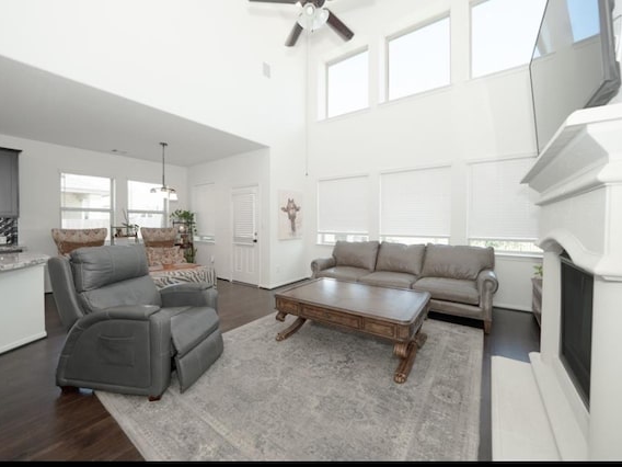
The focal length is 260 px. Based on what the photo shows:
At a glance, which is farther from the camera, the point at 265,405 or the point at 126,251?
the point at 126,251

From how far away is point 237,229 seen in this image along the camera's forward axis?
5.60 m

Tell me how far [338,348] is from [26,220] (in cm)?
579

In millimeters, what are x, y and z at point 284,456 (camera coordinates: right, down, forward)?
(-147, 1216, 1392)

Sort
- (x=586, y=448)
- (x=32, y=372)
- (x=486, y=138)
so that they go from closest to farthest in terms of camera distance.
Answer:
(x=586, y=448)
(x=32, y=372)
(x=486, y=138)

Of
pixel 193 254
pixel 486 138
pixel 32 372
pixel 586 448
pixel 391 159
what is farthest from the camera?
pixel 193 254

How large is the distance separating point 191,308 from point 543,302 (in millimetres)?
3085

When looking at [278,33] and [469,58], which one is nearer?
[469,58]

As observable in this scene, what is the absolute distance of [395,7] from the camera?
4.73m

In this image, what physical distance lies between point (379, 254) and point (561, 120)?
2985mm

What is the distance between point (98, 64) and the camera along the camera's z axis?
9.16 feet

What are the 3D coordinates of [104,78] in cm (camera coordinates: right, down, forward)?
(-230, -172, 284)

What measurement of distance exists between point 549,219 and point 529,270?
7.64 ft

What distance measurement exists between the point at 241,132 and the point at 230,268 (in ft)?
9.54

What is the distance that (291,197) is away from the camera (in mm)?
5445

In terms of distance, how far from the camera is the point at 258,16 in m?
4.49

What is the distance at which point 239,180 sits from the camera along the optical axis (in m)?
5.48

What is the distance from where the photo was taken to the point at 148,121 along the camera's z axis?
12.0ft

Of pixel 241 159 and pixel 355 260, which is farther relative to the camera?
pixel 241 159

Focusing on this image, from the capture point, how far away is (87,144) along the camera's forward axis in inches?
188

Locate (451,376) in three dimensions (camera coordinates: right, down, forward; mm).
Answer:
(1169, 1189, 2124)

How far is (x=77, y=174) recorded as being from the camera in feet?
16.6

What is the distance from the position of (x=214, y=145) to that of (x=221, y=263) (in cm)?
261
